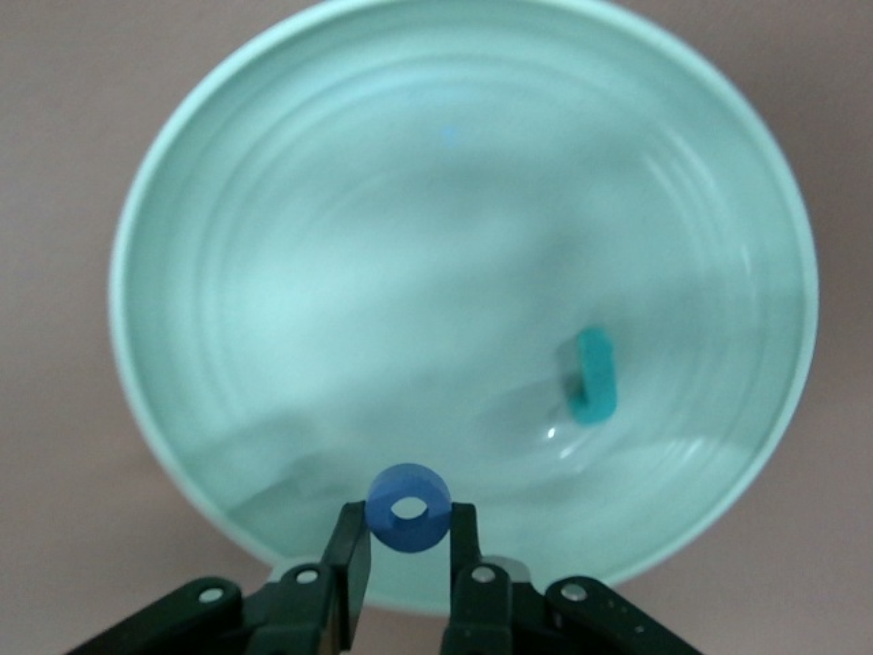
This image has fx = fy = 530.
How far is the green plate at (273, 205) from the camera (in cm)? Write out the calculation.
True size ≈ 18.9 cm
Opposite edges: (109, 294), (817, 294)
Size in pixels = 817 - 109 = 708 px
Depth = focal length · true size / size in pixels = 530 · 18.9 / 708 = 14.1 cm
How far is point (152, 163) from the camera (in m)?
0.129
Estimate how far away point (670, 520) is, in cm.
17.7
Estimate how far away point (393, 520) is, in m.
0.143
